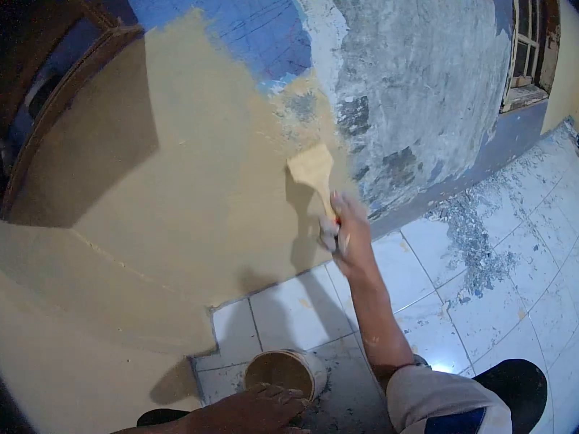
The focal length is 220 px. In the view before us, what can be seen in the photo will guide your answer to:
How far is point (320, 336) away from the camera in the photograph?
609mm

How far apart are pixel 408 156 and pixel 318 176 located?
0.884ft

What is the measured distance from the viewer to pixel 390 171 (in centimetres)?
48.8

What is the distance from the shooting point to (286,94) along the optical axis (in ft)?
0.96

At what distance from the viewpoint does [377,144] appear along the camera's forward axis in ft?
1.36

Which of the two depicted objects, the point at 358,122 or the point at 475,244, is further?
the point at 475,244

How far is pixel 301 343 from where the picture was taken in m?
0.62

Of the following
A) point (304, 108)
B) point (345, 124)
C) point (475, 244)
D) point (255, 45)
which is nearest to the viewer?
point (255, 45)

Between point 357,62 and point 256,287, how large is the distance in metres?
0.72

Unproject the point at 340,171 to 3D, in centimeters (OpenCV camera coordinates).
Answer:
(10.3, -9.3, 44.3)

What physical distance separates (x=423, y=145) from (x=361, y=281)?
375mm

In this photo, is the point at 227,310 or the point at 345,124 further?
the point at 227,310

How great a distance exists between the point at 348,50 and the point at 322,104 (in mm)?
101

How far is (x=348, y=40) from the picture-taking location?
237mm

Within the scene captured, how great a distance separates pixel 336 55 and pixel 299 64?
0.192ft

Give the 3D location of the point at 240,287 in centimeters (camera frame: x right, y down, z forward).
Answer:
(-17.2, 24.1, 72.9)

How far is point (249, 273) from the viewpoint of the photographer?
2.232 ft

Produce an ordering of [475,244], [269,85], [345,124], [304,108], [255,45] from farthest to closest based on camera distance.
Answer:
1. [475,244]
2. [345,124]
3. [304,108]
4. [269,85]
5. [255,45]

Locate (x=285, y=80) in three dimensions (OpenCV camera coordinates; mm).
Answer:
(-9, -195, 274)

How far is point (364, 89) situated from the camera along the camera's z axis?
309mm

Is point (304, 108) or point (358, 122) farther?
point (358, 122)

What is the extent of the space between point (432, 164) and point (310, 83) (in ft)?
1.43

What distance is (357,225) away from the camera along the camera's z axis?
293mm
